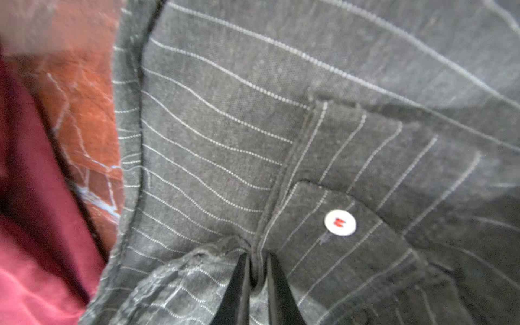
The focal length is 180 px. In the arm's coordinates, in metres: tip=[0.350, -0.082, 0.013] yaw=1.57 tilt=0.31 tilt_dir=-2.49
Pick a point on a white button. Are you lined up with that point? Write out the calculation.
White button: pixel (340, 222)
Going straight down, the gripper lands at: (257, 267)
Error right in the picture ≈ 0.036 m
Error up in the picture ≈ 0.031 m
Picture right, in the arm's axes = (cos(yaw), sin(yaw)) = (cos(1.57), sin(1.57)) = (0.001, 1.000)
Picture up, in the arm's axes = (-sin(yaw), cos(yaw)) = (-1.000, 0.001)
Move = error right · picture right + error up · picture up = 0.036 · (0.001, 1.000) + 0.031 · (-1.000, 0.001) = (-0.031, 0.036) m
New position = tip + move = (0.350, -0.082) + (-0.031, 0.036) = (0.319, -0.046) m
Distance to move = √((-0.031)² + 0.036²) = 0.048 m
Lined up (within 0.02 m)? 0.048 ≥ 0.02, so no
